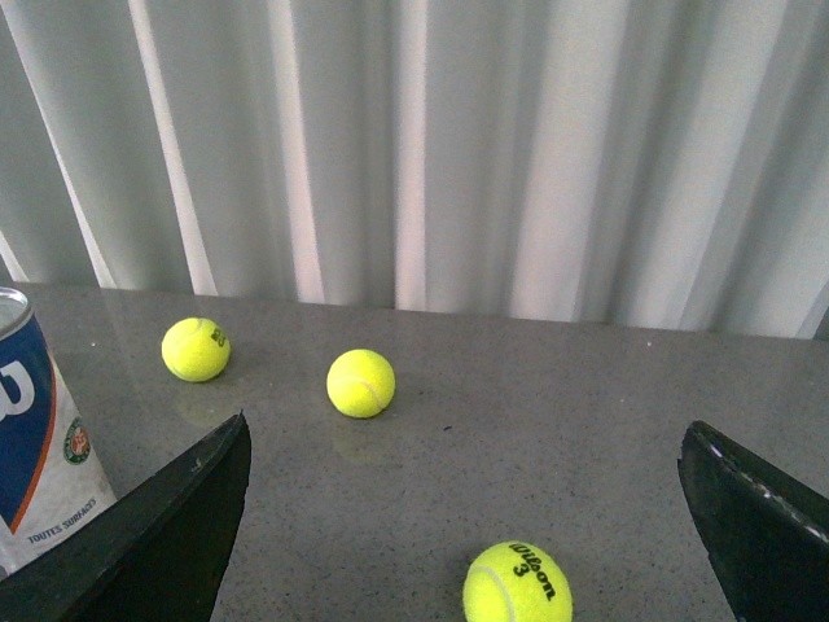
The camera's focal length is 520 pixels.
How far forward must the end effector still travel before its fingertips come level with the can at (x=33, y=442)?
About 117 mm

How far forward must the end effector still travel before its fingertips come level with the ball at (x=517, y=587)?
About 104 mm

Should the TCP slide left or right to align with the ball at (x=517, y=587)?
Right

You're looking through the wrist camera. How would you move to aim straight at the can at (x=33, y=442)?
Left 203 mm, down 116 mm

